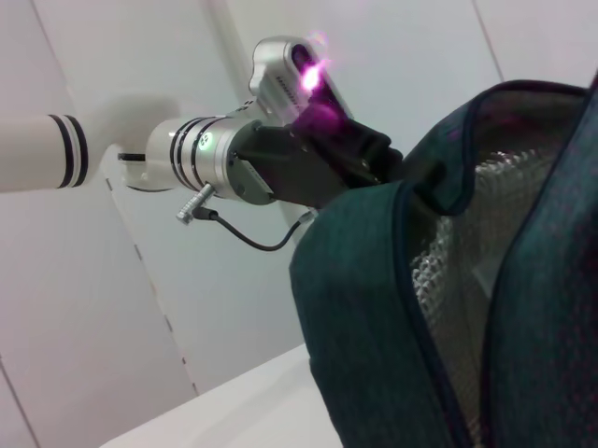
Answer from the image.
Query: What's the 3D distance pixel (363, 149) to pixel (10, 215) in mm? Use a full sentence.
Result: distance from pixel (363, 149) to pixel (10, 215) is roughly 980 mm
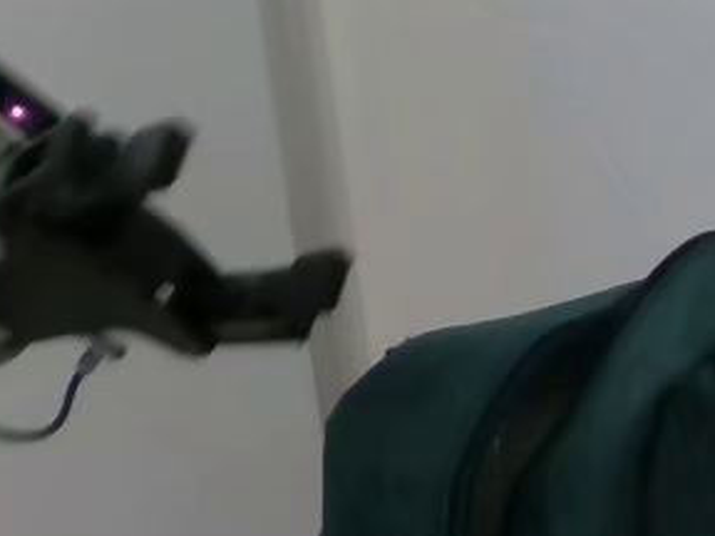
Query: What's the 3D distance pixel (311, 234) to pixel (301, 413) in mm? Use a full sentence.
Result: distance from pixel (311, 234) to pixel (301, 413) is roughly 153 mm
